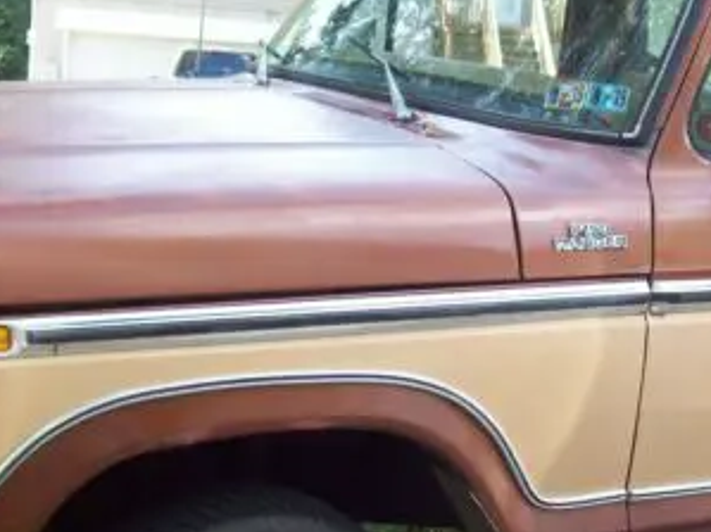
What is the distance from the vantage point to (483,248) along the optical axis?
3089 millimetres

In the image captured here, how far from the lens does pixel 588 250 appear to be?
3.21 m

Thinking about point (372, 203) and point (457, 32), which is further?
point (457, 32)

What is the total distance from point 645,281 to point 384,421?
699mm

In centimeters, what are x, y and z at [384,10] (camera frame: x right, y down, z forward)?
(8, -71, 418)

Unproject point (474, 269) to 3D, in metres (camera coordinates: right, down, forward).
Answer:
(0.25, 0.01, 3.08)

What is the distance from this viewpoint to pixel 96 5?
87.3ft

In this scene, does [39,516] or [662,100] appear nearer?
[39,516]

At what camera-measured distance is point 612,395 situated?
10.8 feet

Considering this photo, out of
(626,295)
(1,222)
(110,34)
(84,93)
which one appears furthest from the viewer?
(110,34)

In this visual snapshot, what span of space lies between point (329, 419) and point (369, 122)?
0.94 metres

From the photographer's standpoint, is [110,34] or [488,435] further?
[110,34]

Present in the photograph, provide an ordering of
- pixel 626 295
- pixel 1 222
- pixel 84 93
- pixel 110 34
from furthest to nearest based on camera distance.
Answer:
1. pixel 110 34
2. pixel 84 93
3. pixel 626 295
4. pixel 1 222

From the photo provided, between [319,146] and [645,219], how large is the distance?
733 mm

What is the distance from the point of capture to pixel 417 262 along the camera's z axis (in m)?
3.02

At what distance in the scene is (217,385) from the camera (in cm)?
285

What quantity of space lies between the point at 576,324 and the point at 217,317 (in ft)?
2.70

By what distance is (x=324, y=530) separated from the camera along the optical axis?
308 cm

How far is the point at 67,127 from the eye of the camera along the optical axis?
131 inches

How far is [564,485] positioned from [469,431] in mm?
327

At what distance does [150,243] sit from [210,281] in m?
0.13

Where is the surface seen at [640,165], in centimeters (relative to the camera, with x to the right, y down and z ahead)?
(64, -22, 333)

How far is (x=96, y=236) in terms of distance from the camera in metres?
2.76
